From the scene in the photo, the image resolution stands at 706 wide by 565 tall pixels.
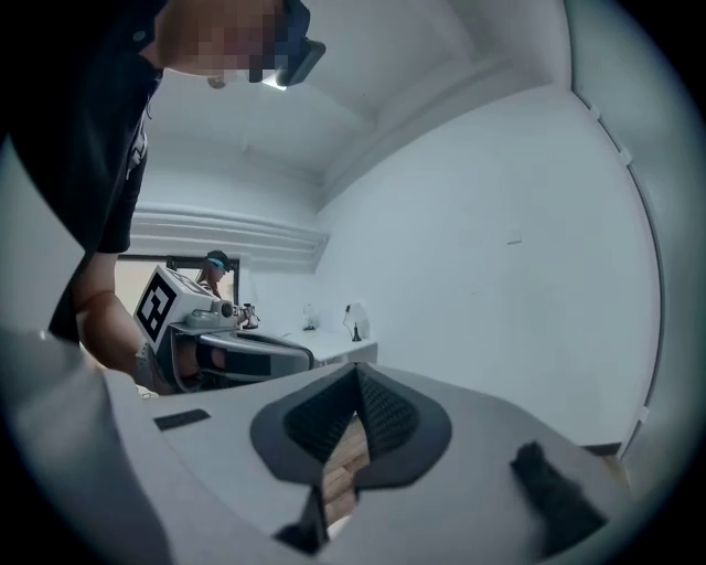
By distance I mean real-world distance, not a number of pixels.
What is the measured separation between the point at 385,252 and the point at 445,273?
2.002 feet

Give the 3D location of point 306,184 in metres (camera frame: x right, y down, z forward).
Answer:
(-0.827, -1.634, 2.555)

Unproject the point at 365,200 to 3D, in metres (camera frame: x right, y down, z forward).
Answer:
(0.127, -0.918, 1.793)

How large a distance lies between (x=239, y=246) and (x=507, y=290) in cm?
281.4

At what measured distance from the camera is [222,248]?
1.822 m

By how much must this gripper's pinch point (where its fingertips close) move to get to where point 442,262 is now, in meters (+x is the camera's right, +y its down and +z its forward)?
(0.670, -0.191, 1.052)

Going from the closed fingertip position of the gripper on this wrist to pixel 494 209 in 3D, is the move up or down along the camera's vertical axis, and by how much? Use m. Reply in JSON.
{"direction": "up", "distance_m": 0.525}

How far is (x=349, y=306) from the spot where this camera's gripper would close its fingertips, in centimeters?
154.8

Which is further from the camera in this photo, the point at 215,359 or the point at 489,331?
the point at 489,331

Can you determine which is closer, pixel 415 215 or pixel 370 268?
pixel 415 215

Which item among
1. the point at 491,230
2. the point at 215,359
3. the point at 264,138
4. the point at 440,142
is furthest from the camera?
the point at 264,138

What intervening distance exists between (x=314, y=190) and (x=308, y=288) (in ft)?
5.607

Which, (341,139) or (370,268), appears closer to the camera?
(370,268)

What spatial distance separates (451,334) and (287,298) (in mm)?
2139

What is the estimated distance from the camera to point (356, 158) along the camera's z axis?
6.730 ft

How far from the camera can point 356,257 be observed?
1.885 meters

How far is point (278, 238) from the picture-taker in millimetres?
2303

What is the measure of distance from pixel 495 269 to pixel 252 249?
104.50 inches

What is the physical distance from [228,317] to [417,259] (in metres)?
1.354

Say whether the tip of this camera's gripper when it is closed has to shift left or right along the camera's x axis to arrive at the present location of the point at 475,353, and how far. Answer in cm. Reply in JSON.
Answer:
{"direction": "right", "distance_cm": 84.1}

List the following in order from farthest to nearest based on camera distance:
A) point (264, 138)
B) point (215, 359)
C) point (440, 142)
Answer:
point (264, 138) → point (440, 142) → point (215, 359)

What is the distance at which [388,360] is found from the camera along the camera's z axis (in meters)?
1.519

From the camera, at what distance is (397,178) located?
57.07 inches

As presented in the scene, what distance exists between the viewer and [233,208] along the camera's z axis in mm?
1807

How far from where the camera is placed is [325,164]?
2.507 m

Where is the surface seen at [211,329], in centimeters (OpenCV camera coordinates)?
(-14.2, 4.9, 13.1)

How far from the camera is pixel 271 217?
7.082ft
